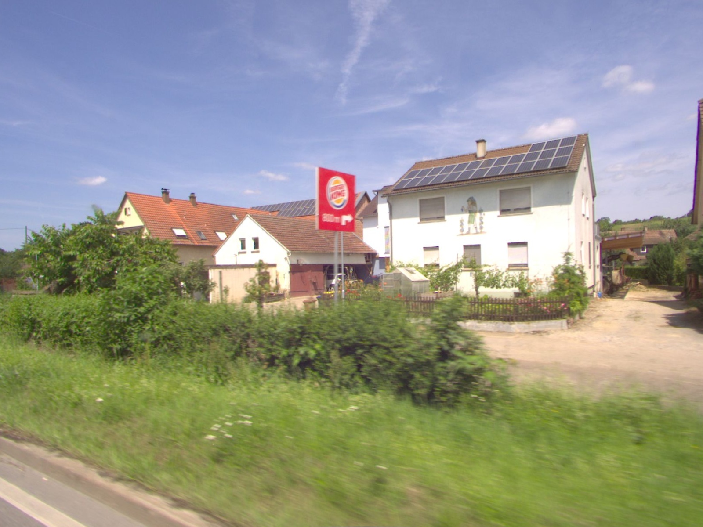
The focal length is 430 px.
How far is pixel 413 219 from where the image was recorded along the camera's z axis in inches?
1037

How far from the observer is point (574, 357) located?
1075 cm

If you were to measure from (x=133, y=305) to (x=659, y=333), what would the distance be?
15639mm

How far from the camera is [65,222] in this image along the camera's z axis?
1427 centimetres

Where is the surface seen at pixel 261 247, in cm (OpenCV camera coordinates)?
(-699, -120, 3376)

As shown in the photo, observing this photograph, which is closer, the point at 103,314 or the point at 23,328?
the point at 103,314

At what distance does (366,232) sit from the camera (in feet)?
140

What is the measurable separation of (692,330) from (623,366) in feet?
23.1

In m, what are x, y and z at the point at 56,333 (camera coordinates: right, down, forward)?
(-7.27, 1.67, 10.76)

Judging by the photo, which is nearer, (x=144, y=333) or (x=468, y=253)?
(x=144, y=333)

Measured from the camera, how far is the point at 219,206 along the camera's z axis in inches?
1942

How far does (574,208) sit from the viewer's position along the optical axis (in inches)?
839

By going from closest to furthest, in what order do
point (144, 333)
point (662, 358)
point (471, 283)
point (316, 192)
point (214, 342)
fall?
1. point (316, 192)
2. point (214, 342)
3. point (144, 333)
4. point (662, 358)
5. point (471, 283)

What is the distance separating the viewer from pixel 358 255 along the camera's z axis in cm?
4011

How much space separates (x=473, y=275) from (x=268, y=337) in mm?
17884

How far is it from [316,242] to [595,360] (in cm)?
2756

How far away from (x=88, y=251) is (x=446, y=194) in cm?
1833

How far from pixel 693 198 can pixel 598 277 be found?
7536mm

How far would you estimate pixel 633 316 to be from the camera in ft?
59.8

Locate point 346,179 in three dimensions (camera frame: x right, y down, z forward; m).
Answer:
(-0.08, -1.44, 7.75)

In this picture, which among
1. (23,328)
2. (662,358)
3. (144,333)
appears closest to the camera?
(144,333)

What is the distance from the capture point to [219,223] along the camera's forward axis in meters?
46.7

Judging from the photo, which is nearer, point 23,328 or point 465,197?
point 23,328
